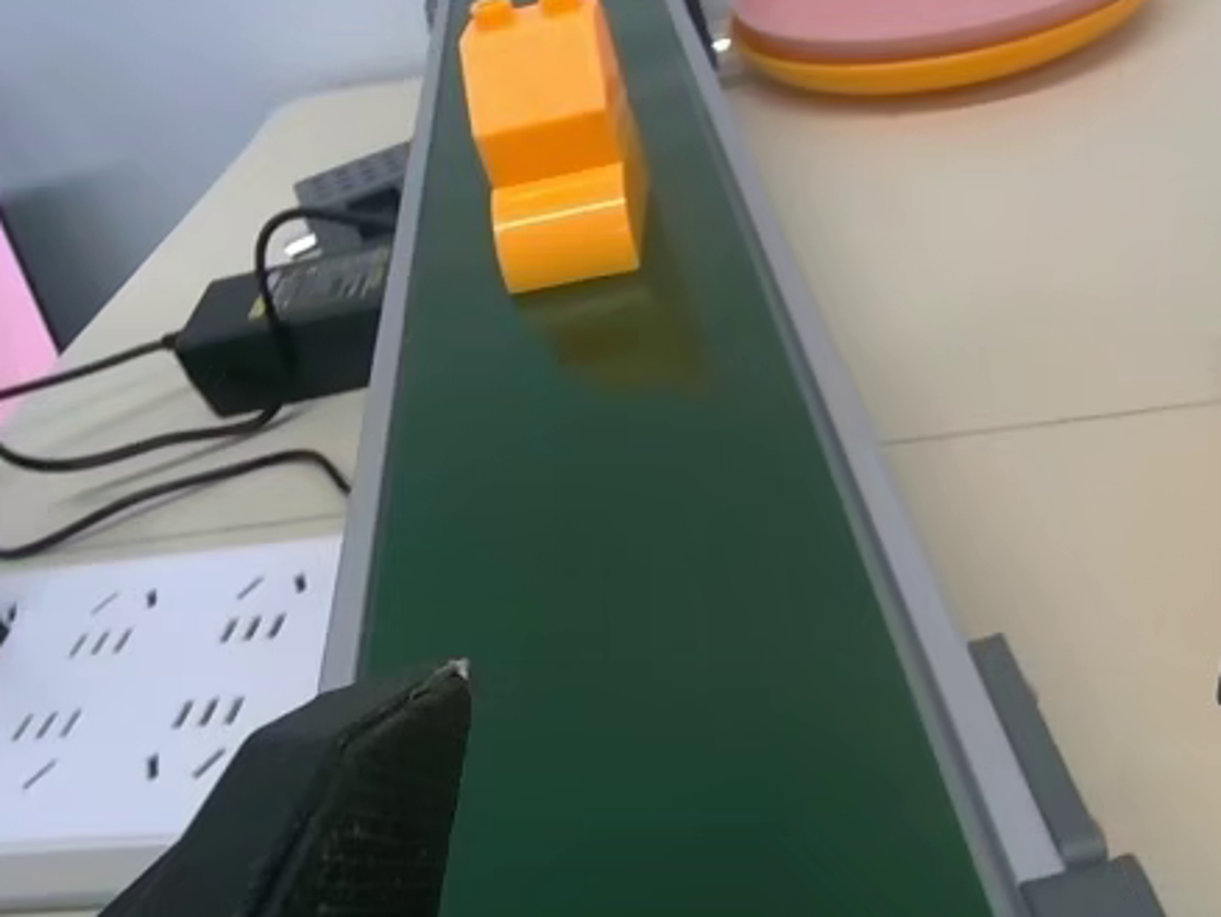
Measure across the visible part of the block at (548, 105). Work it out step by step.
Actual size: about 7.0 cm
Edges: (527, 1), (584, 280)
Size in pixels = sqrt((584 - 527)^2 + (280 - 1)^2) = 285 px
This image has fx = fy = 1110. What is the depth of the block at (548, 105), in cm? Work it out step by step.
Depth = focal length * actual size / size in pixels = 1110 * 7.0 / 285 = 27.3 cm
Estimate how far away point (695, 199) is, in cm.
28.5
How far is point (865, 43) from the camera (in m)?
0.434
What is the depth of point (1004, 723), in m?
0.146
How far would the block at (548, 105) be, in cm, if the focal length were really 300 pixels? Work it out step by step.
Depth = focal length * actual size / size in pixels = 300 * 7.0 / 285 = 7.4 cm
